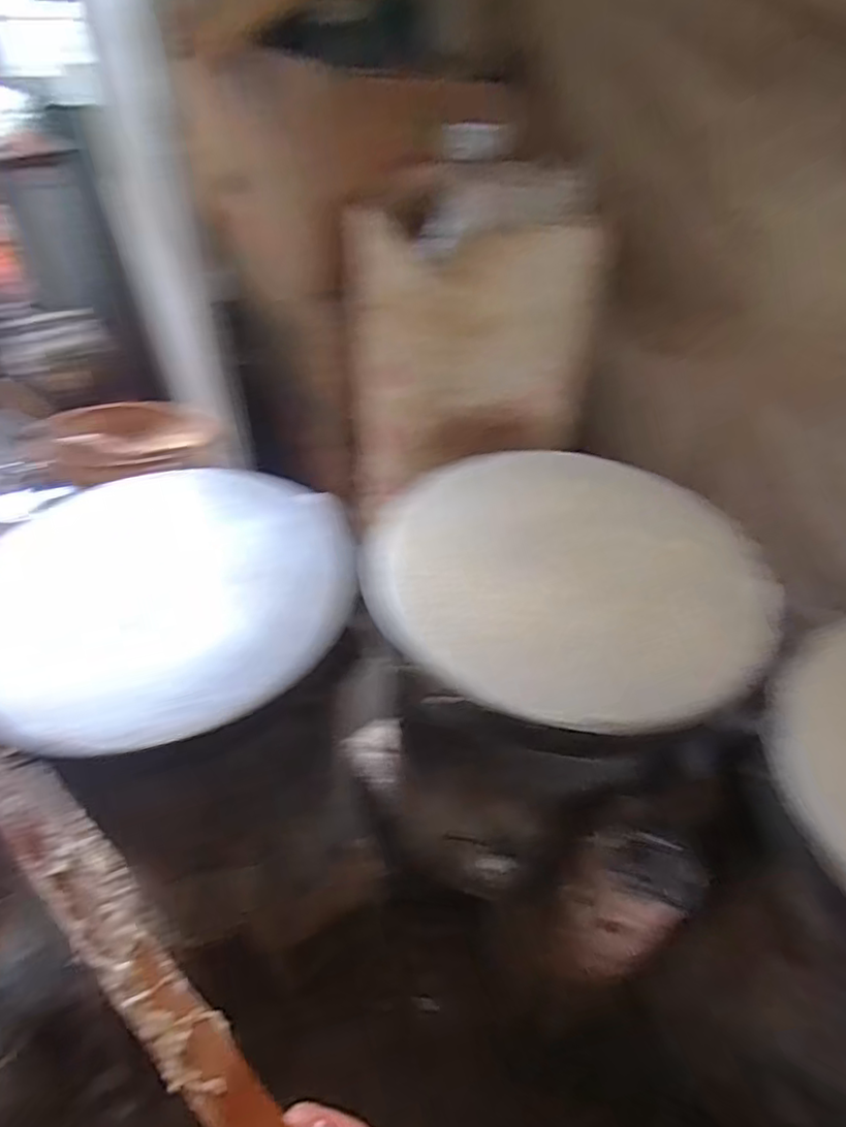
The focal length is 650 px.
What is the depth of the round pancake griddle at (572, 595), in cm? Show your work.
Edges: (373, 525), (773, 659)
Actual span ≈ 44.2 cm
Apparent span = √((773 - 373)² + (659 - 525)²) = 422 px
Distance from the camera = focal length · actual span / apparent span = 650 · 44.2 / 422 = 68.1 cm
